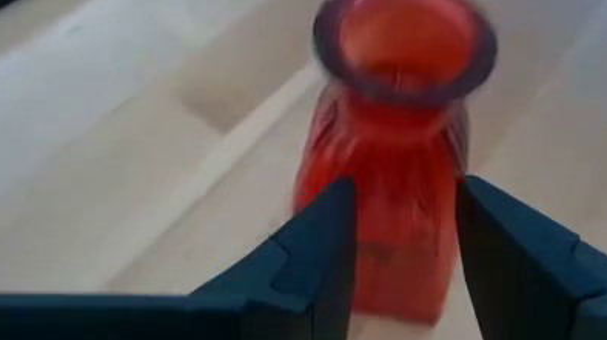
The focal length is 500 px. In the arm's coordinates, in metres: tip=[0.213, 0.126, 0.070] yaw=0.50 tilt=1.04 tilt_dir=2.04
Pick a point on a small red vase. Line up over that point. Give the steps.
Small red vase: at (401, 57)
Going straight down, the gripper lands at: (396, 232)
Offset right in the image ~ -0.001 m
Offset up in the image ~ 0.029 m
Image right, in the arm's axes = (cos(yaw), sin(yaw)) = (cos(0.50), sin(0.50)) = (0.878, 0.479)
Image up, in the arm's axes = (-sin(yaw), cos(yaw)) = (-0.479, 0.878)
Move = offset right * image right + offset up * image up = -0.001 * (0.878, 0.479) + 0.029 * (-0.479, 0.878) = (-0.015, 0.025) m
Target = tip + move = (0.213, 0.126) + (-0.015, 0.025) = (0.198, 0.151) m
Length of the move = sqrt((-0.015)**2 + 0.025**2) = 0.029 m
Lined up before moving (within 0.02 m)? 0.029 >= 0.02, so no
